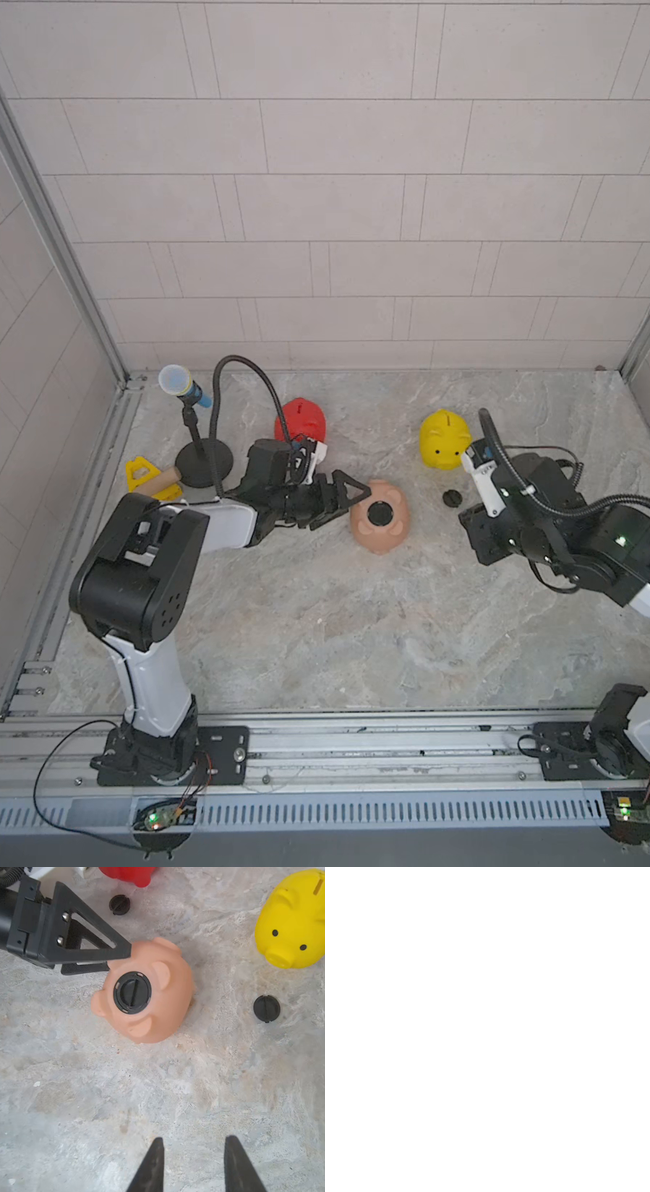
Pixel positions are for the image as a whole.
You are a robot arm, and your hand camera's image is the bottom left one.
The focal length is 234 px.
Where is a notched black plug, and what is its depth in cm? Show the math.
Location: (132, 993)
Opposite edges: (132, 971), (132, 1014)
Size in pixels = 1014 - 971 = 43 px
Actual size ≈ 4.4 cm
Distance = focal length × actual size / size in pixels = 234 × 4.4 / 43 = 23.9 cm
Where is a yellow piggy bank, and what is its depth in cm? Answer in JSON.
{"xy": [301, 918], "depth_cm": 26.7}
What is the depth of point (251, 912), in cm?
38.7
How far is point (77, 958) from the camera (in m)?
0.225
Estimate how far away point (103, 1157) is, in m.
0.295
